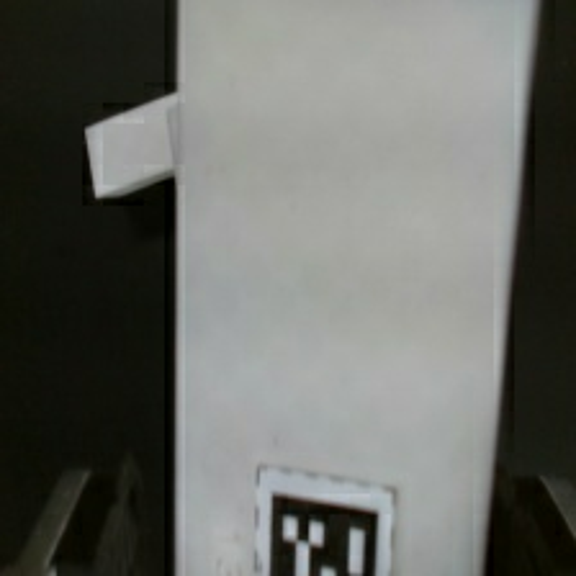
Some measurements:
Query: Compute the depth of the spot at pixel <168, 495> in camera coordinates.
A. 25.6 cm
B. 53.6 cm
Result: A
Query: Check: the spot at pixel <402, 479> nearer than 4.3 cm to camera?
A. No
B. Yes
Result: A
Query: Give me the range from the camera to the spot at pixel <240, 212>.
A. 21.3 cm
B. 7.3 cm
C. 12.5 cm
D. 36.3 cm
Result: B
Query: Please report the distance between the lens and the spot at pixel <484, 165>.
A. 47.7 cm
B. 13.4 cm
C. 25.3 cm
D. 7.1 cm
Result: D
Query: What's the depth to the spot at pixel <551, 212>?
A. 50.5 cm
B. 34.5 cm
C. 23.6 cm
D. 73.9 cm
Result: C
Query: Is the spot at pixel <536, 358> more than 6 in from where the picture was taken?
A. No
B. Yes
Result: B
